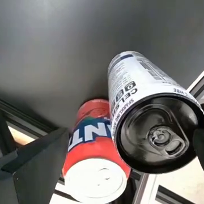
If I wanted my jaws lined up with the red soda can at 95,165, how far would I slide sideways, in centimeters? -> left 2.5
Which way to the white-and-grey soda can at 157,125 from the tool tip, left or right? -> right
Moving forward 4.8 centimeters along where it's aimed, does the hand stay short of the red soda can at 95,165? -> No.
